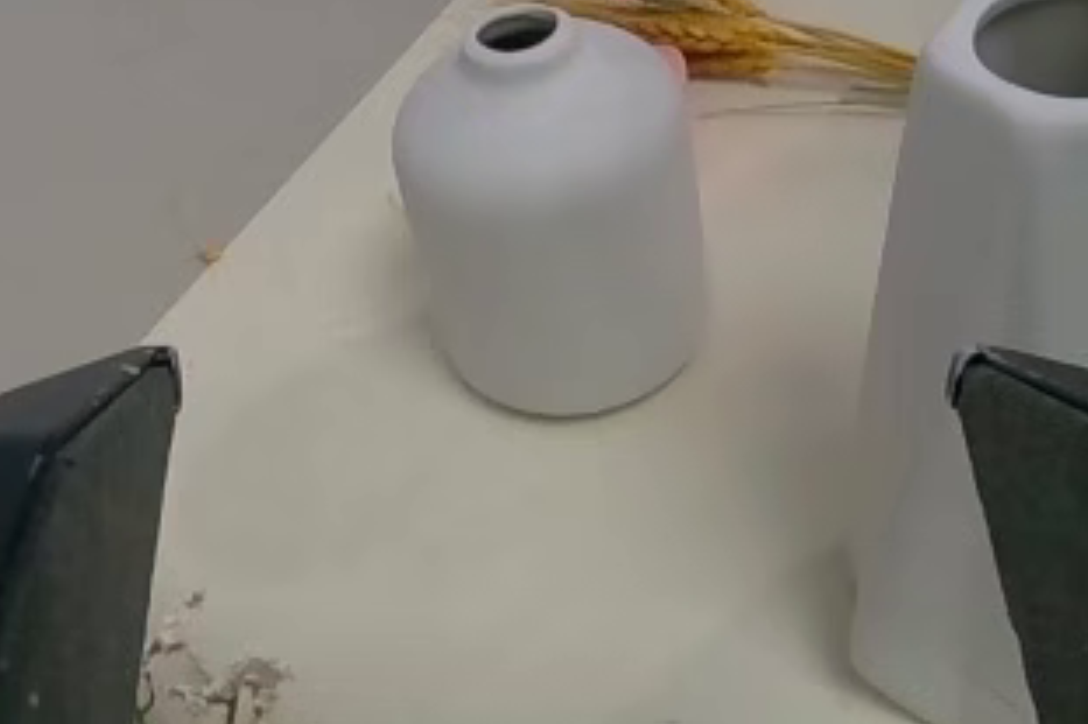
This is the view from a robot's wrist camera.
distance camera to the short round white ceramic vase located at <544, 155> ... 300 millimetres
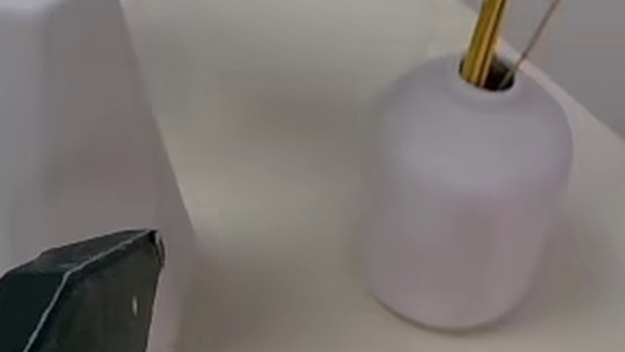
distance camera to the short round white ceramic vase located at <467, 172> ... 272 millimetres
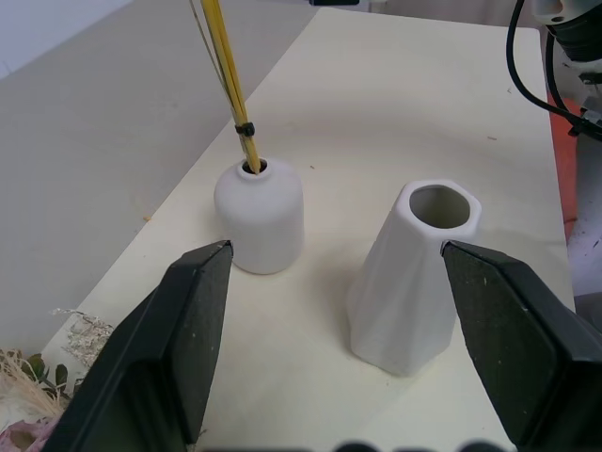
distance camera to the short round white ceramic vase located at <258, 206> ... 267 millimetres
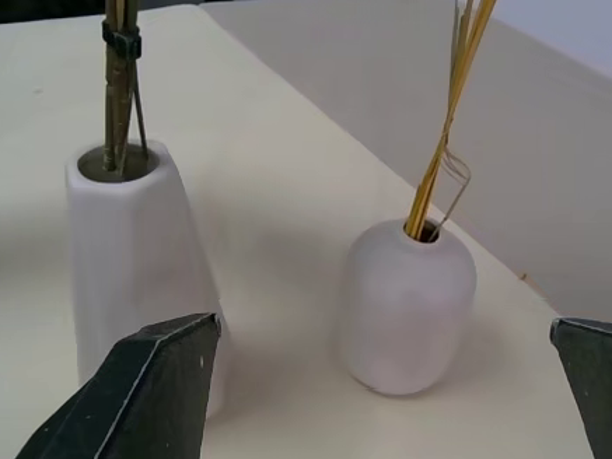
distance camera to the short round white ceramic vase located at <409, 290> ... 271 millimetres
